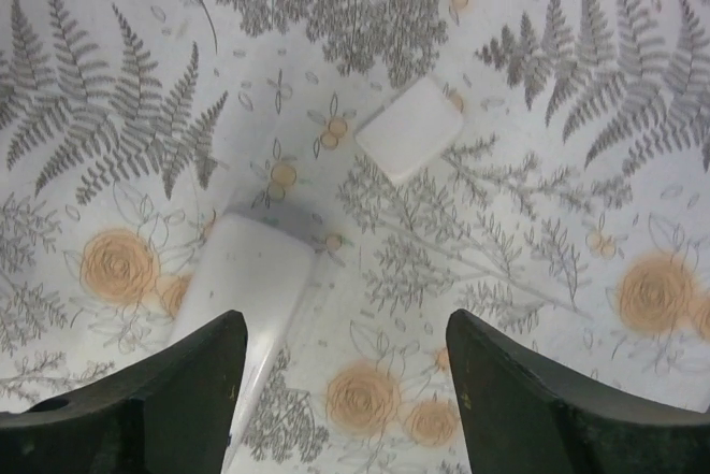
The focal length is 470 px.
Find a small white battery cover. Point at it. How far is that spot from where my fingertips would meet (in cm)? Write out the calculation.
Where the fingertips would meet: pixel (345, 320), depth ~ 14.9 cm
Small white battery cover: pixel (405, 137), depth ~ 23.9 cm
Ahead = object depth - fingertip depth = 23.9 - 14.9 = 9.0 cm
Right of the fingertips ~ 3.0 cm
Down from the fingertips ~ -8.3 cm
Distance = sqrt(ahead**2 + right**2 + down**2) = sqrt(9.0**2 + 3.0**2 + (-8.3)**2) = 12.6 cm
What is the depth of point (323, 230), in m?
0.243
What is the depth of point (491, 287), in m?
0.251
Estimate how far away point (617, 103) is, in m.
0.243
